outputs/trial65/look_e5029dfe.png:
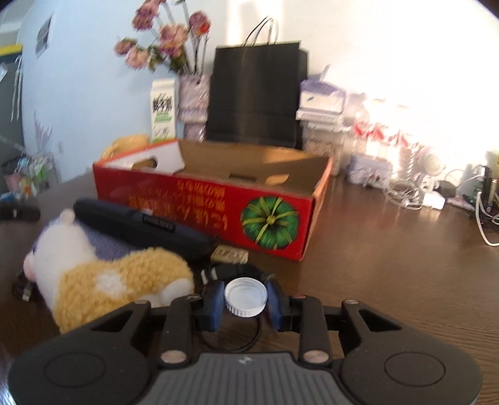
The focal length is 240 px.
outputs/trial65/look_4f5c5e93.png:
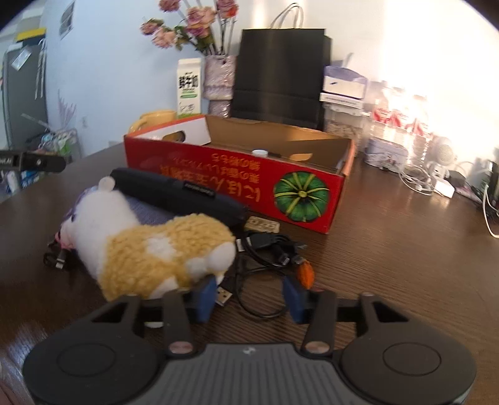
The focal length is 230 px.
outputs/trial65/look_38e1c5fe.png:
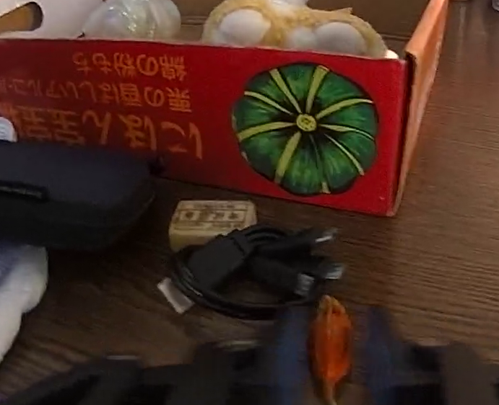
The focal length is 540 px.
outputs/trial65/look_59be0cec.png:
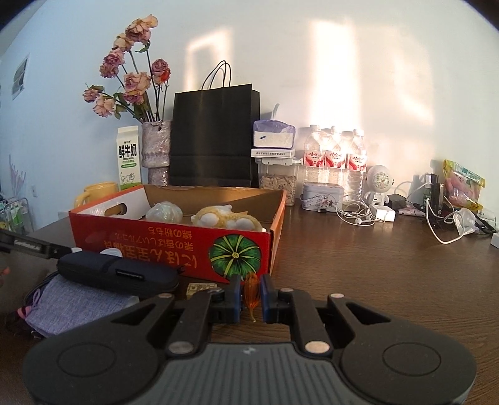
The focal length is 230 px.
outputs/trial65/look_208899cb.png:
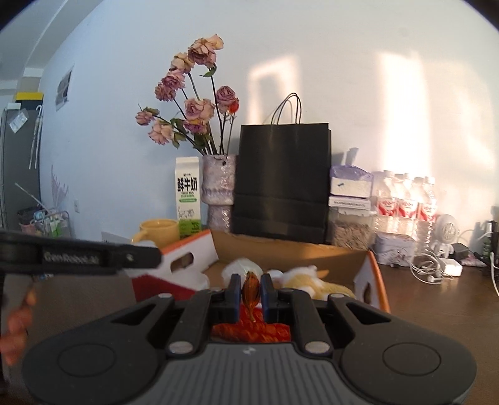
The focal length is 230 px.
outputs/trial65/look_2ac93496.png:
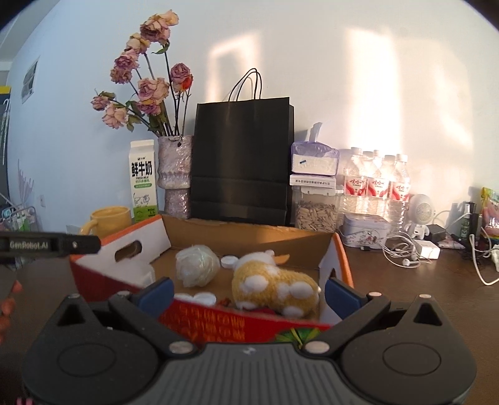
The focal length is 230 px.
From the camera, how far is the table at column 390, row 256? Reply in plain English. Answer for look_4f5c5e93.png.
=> The table at column 390, row 256 sits about 22.5 cm away.
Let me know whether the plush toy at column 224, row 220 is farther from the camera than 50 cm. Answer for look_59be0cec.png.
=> nope
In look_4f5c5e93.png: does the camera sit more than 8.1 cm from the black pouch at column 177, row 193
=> yep
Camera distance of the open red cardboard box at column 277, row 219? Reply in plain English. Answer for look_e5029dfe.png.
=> Estimated at 23.0 cm.
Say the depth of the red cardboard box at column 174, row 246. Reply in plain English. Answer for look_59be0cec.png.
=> Around 26.2 cm.
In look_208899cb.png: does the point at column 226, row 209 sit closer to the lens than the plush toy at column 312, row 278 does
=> nope
